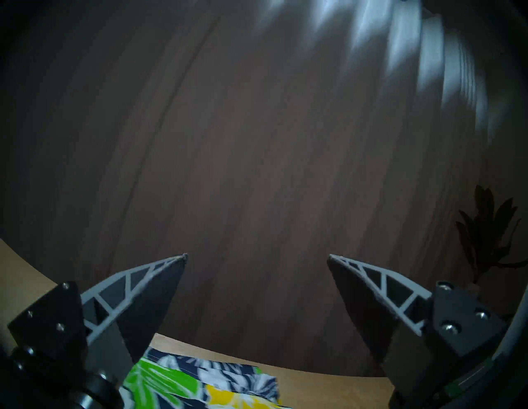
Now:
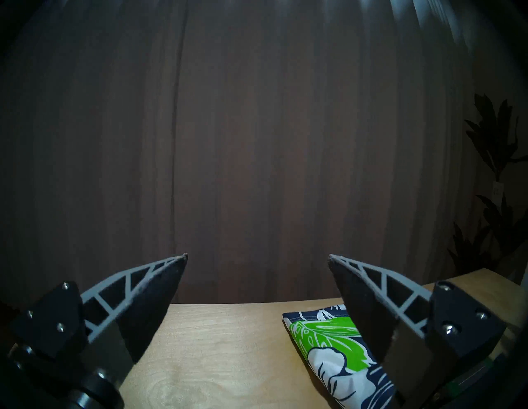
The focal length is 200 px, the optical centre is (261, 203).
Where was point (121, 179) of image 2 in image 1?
[94, 155]
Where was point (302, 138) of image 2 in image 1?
[277, 175]
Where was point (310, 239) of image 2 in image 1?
[254, 279]
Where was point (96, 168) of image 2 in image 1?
[77, 136]
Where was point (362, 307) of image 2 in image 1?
on the gripper
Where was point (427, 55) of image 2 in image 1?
[438, 132]
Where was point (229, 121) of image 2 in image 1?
[212, 136]
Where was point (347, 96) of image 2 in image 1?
[336, 150]
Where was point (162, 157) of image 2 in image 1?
[136, 148]
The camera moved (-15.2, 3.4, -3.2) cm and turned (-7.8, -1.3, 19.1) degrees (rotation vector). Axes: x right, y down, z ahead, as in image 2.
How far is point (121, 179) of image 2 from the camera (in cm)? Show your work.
Same point in image 1: (94, 155)
Lens distortion: too large to triangulate
Estimated depth ≈ 76.3 cm
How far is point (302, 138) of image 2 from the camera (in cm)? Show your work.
Same point in image 1: (277, 175)
Lens distortion: small
Corrected for the turn = (277, 175) rotated by (7.8, 1.3, -19.1) degrees = (267, 142)
Parallax in x = 267 − 302 = -35 px
Pixels from centre = 267 − 261 = 6 px
Depth = (focal length × move right − pixels from centre × move ahead) ÷ parallax = (200 × (-15.2) − 6 × (-3.2)) ÷ (-35) = (-3040 − (-19.2)) ÷ (-35) = -3020.8 ÷ (-35) = 86.3 cm
